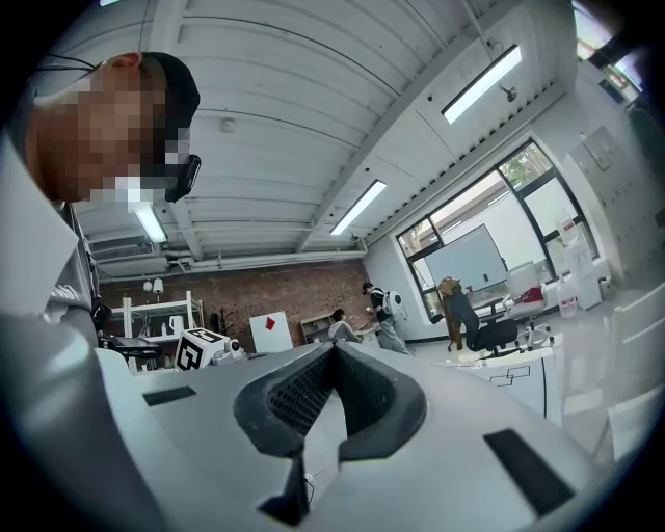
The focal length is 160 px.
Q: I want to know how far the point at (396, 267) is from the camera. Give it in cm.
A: 344.4 cm
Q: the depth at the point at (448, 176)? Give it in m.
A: 2.202 m
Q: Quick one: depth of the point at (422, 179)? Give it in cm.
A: 232.4 cm
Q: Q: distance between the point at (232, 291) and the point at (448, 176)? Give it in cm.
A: 435.0 cm
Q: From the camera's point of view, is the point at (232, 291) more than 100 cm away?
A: yes
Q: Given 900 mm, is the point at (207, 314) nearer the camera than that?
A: no
